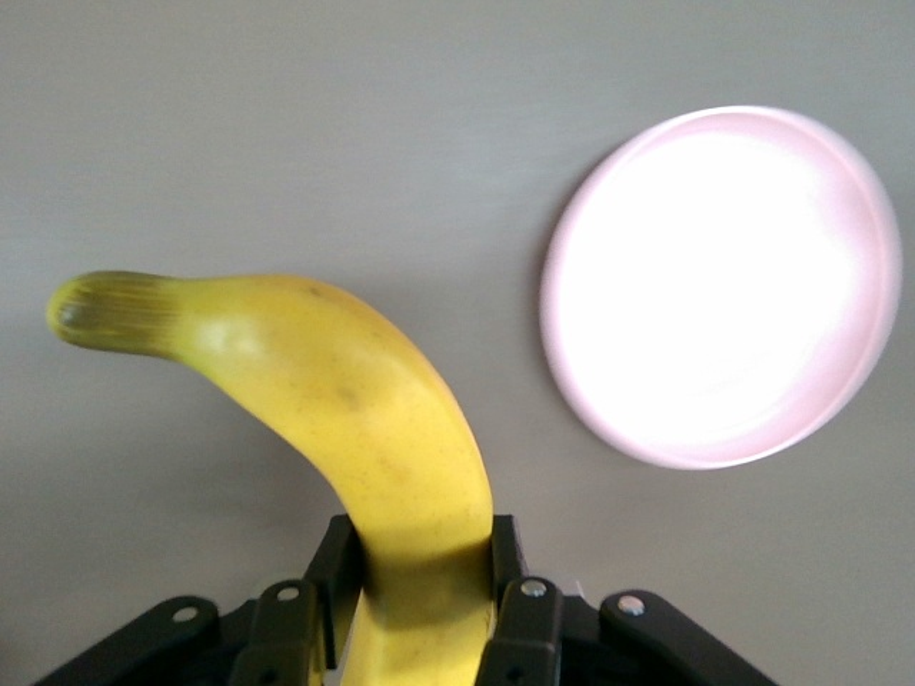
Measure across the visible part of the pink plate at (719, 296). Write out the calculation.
Actual size: about 20.3 cm
Edges: (720, 109), (720, 466)
Apparent size = 466 - 109 = 357 px
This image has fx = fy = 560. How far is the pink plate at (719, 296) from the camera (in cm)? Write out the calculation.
Depth = focal length * actual size / apparent size = 560 * 20.3 / 357 = 31.8 cm
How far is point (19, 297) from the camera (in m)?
0.288
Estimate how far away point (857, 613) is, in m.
0.379
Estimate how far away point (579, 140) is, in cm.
30.1
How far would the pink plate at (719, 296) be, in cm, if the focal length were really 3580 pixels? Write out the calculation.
Depth = focal length * actual size / apparent size = 3580 * 20.3 / 357 = 203.6 cm
